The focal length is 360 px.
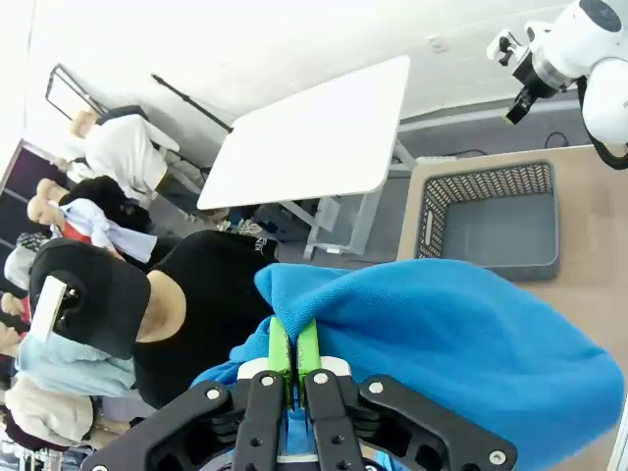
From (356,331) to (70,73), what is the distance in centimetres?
367.7

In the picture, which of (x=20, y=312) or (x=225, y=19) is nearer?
(x=225, y=19)

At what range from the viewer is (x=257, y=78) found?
90.31 inches

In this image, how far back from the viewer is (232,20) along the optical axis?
177.8 cm

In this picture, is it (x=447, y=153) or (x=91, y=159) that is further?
(x=91, y=159)

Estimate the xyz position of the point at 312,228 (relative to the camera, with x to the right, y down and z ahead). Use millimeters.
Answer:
(-1, -65, 2427)

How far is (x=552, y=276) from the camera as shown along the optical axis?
0.609 metres

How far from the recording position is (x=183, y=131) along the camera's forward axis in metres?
3.313

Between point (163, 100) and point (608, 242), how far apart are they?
126.55 inches

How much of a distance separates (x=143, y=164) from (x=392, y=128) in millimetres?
2379

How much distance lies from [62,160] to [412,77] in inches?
207.35

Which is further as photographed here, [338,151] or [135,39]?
[135,39]

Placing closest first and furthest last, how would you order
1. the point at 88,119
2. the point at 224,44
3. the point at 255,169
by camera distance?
the point at 255,169
the point at 224,44
the point at 88,119

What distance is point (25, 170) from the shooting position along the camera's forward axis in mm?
4161

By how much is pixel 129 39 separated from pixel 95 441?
304.6cm

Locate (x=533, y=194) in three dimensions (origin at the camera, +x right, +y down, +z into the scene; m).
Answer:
(0.504, -0.098, 0.703)

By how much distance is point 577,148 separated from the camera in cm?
65.5

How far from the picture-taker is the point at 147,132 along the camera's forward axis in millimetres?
2770

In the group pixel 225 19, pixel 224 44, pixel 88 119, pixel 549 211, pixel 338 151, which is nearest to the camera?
pixel 549 211

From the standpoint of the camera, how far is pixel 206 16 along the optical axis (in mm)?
1779

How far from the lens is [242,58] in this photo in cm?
209.8

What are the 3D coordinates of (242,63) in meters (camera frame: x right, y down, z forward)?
(-0.466, -1.164, 2.156)

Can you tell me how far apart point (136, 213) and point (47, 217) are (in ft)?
2.230
